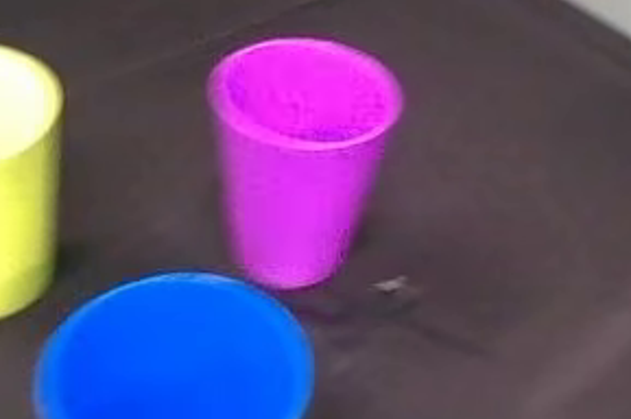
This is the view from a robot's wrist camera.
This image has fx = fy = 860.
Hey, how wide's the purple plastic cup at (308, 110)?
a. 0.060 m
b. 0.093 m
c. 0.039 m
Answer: a. 0.060 m
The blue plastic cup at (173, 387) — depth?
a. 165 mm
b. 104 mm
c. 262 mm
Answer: c. 262 mm
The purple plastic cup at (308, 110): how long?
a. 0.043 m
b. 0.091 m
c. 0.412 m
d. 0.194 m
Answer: b. 0.091 m
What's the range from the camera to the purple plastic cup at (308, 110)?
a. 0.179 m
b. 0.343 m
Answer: b. 0.343 m
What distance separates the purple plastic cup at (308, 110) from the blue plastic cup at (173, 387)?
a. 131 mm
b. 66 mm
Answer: a. 131 mm
